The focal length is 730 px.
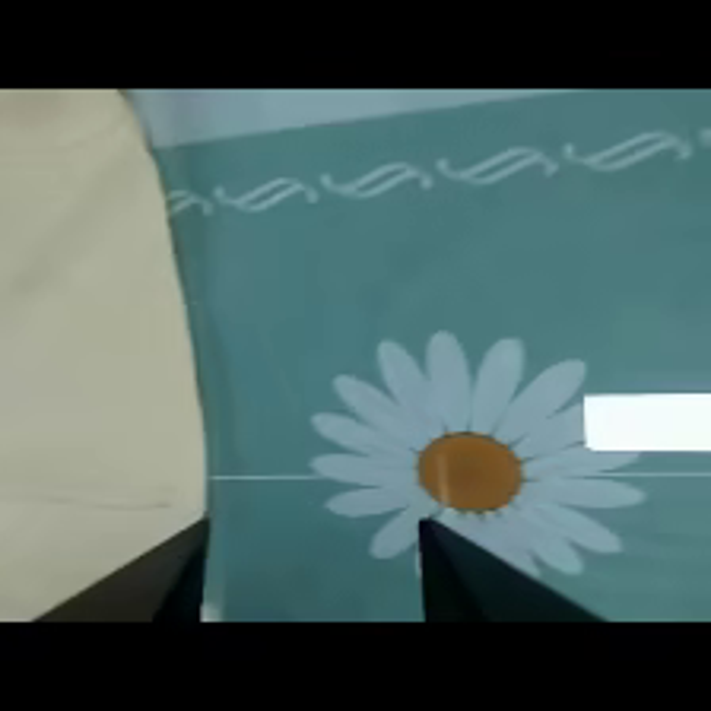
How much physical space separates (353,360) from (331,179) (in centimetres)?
7.0

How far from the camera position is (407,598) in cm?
34.4

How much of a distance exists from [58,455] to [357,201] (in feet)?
0.624

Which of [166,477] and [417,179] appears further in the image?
[166,477]

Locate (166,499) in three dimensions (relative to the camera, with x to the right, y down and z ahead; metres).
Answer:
(-0.067, 0.049, 0.342)

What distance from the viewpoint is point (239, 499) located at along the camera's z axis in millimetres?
332

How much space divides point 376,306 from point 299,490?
0.324 ft

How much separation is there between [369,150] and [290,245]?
1.71 inches

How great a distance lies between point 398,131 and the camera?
224mm

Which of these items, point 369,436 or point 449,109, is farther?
point 369,436

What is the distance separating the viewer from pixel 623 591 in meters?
0.307

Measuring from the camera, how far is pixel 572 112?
21.2cm

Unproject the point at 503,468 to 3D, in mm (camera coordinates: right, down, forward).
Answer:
(77, 29, 289)

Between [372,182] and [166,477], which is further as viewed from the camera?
[166,477]

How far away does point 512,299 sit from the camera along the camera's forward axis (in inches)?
9.79

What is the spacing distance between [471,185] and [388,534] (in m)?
0.159

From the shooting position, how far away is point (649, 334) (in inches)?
9.67

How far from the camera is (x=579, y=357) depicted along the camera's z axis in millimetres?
255

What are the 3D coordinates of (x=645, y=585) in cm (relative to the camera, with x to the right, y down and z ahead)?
(14.0, 7.9, 30.3)

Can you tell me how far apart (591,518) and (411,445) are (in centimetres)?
7.8

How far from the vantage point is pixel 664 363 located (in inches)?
9.84
